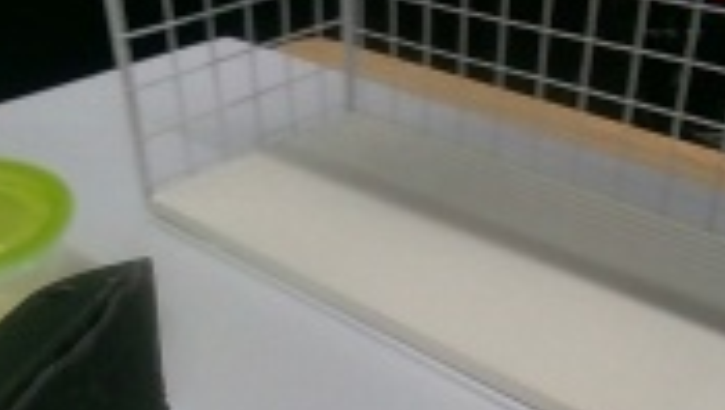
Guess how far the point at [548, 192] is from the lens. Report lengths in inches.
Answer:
I'd say 18.4 in.
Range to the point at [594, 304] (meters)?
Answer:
Its depth is about 0.375 m.
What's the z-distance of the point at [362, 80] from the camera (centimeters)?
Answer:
Roughly 65.6 cm.
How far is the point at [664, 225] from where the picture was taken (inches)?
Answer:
Maybe 17.0 in.
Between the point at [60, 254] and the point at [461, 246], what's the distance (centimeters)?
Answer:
roughly 19.6 cm
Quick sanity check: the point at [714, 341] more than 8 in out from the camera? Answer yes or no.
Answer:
Yes
